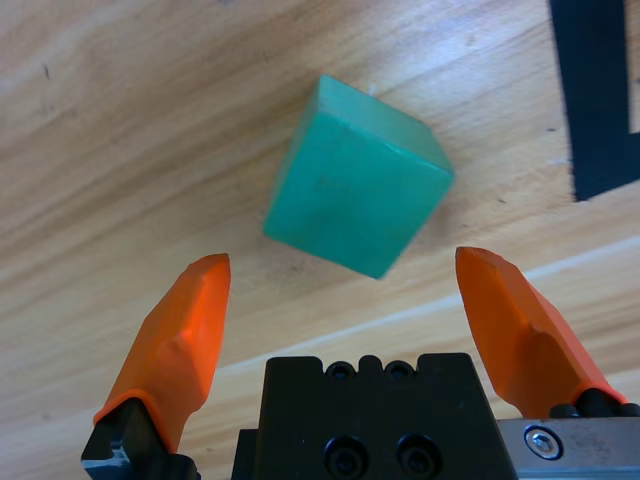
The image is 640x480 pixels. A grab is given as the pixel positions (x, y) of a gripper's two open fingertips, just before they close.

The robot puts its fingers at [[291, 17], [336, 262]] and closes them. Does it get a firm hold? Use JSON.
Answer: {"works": true}

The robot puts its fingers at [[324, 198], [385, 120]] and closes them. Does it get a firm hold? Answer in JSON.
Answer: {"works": false, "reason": "too_narrow"}

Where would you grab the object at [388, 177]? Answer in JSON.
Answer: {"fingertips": [[329, 264], [423, 35]]}

